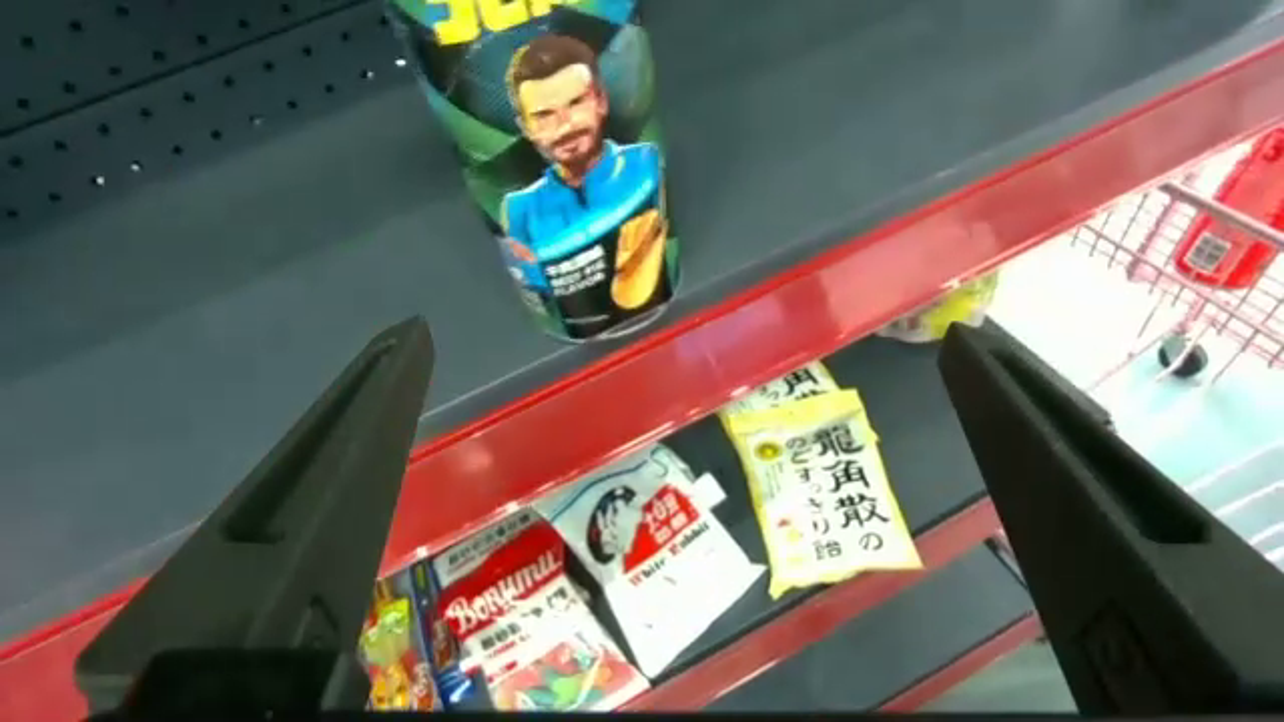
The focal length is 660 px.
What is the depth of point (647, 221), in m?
0.219
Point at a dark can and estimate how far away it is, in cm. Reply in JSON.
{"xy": [532, 67], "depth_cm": 17.2}
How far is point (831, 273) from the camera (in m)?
0.260
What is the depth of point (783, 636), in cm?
58.4
